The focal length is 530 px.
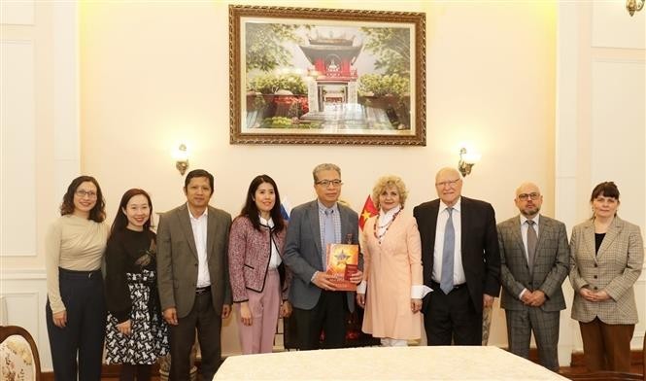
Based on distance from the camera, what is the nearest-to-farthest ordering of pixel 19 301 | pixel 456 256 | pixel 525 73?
pixel 456 256 < pixel 19 301 < pixel 525 73

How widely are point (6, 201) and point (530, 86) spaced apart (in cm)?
516

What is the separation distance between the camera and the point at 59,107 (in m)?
4.68

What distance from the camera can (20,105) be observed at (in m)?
4.68

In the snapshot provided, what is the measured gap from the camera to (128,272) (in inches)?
141

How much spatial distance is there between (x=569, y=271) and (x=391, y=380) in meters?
2.56

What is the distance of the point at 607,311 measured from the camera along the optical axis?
12.4ft

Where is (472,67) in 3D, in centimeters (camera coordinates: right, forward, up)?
(154, 542, 126)

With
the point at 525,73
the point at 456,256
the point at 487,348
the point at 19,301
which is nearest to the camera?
the point at 487,348

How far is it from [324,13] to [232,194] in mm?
1996

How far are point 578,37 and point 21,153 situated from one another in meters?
5.38

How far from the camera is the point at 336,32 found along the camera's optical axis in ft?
17.1

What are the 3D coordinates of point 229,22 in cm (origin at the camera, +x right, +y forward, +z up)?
(-89, 505, 160)

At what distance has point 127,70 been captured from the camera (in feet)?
16.3

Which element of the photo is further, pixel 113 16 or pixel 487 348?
pixel 113 16

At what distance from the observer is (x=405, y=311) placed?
11.7 feet

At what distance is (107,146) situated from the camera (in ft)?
16.3

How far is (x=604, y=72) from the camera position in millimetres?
5312

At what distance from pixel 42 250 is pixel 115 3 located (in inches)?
93.0

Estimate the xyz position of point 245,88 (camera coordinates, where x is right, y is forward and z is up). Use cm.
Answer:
(-75, 510, 98)

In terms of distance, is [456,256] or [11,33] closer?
[456,256]

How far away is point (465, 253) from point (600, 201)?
41.3 inches
